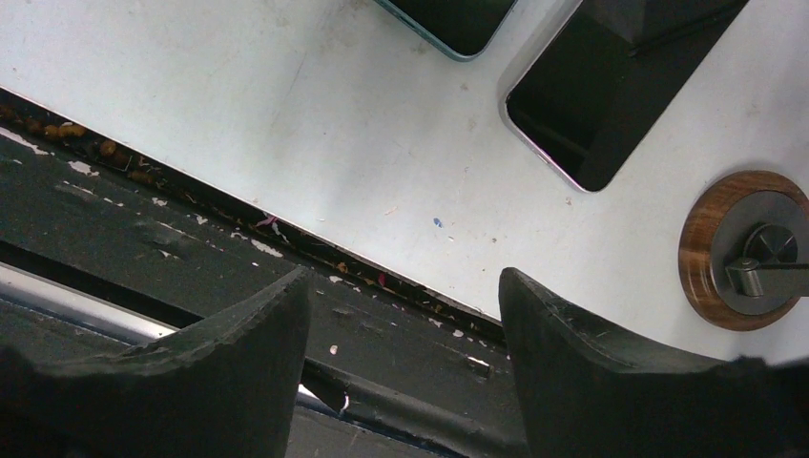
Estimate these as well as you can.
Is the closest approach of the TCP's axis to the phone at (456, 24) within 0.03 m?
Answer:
No
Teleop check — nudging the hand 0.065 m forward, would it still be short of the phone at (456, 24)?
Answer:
Yes
